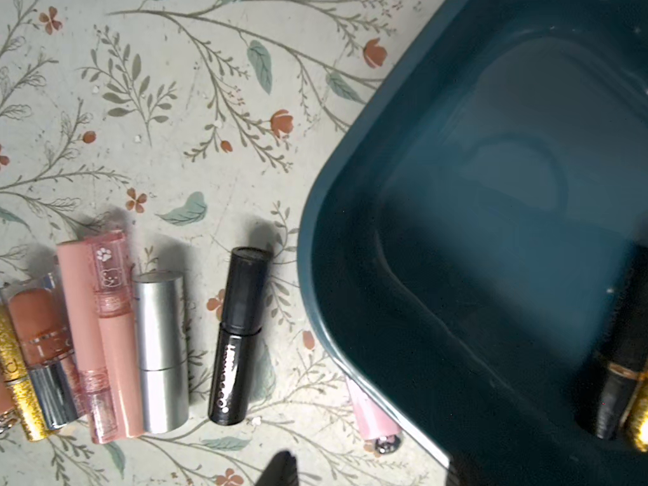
Prompt: closest to cam between the spot at [142, 359] and the spot at [539, 338]?
[1] the spot at [142, 359]
[2] the spot at [539, 338]
Response: 2

Prompt: Would you say the storage box at [513, 25] is behind the table at [183, 59], depth-wise, from the camera's view?
[1] Yes
[2] No
Response: 2

Prompt: How far away from the viewer does the black lipstick at [239, 336] sit?
[1] 147 mm
[2] 214 mm
Response: 2

Prompt: what is distance between the table at [183, 59] and the storage box at [513, 25]
[1] 313 mm
[2] 75 mm
[3] 153 mm
Response: 3

Prompt: Please tell me the depth of the spot at [578, 427] as seen from the camera.
[1] 190 mm
[2] 388 mm
Response: 1

Prompt: 300 mm — is the spot at [284, 15] closer than that to the camera?
[1] No
[2] Yes
Response: 2

Prompt: How far is the black lipstick at [239, 336] located from the spot at [283, 116]?
[1] 101 mm
[2] 152 mm
Response: 1

Prompt: Is the spot at [320, 355] or is the spot at [534, 408] the farther one from the camera?
[1] the spot at [534, 408]
[2] the spot at [320, 355]
Response: 2

